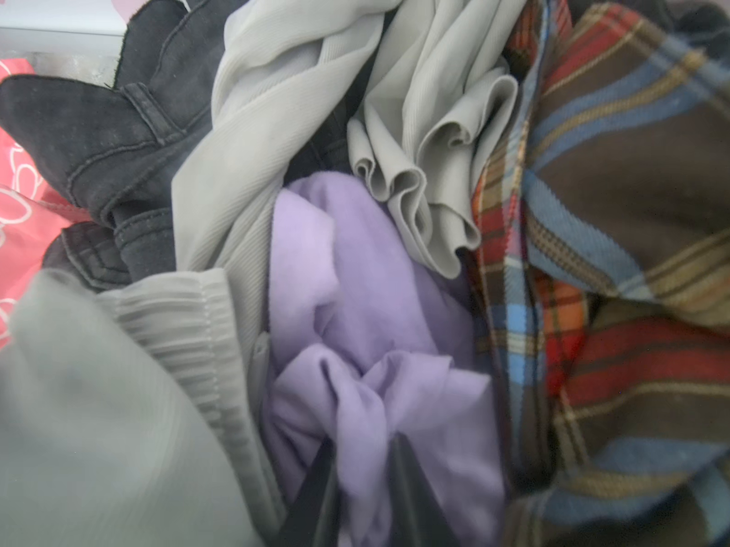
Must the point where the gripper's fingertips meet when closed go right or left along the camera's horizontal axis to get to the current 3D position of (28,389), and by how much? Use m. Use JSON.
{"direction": "left", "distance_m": 0.068}

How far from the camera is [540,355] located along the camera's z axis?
0.293 ft

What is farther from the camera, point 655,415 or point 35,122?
point 35,122

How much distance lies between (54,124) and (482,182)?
18.4cm

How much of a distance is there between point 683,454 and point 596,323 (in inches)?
1.30

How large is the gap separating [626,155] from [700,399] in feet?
0.19

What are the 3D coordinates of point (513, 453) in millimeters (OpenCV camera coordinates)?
(44, 49, 90)

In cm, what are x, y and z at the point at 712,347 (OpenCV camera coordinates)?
(8.7, 1.7, 7.7)

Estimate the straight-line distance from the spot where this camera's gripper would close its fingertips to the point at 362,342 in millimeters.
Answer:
30

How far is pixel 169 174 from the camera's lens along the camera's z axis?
0.13m

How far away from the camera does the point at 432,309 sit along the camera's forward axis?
11.7 cm

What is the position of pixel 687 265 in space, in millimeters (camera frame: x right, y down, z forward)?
(76, -2, 73)

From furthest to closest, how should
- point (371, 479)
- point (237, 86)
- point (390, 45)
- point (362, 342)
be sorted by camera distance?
point (390, 45) → point (237, 86) → point (362, 342) → point (371, 479)

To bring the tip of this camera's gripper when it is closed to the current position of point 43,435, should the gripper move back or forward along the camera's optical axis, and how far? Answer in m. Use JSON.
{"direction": "back", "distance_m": 0.035}

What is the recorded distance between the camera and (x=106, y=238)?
0.473 ft

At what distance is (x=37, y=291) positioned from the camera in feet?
0.22

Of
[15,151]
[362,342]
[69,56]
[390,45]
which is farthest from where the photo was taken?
[69,56]

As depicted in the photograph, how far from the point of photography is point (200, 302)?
0.08m

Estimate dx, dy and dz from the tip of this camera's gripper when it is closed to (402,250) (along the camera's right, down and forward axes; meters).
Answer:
(0.015, -0.058, 0.019)

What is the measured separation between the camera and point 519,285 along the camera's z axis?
0.297 feet

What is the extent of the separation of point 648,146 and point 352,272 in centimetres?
8.8

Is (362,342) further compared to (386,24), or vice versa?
(386,24)

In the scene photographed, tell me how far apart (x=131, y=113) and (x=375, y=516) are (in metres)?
0.19

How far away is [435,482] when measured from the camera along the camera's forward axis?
0.09 m

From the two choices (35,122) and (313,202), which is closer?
(313,202)

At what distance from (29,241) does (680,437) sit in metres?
0.27

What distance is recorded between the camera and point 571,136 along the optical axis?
9.1 centimetres
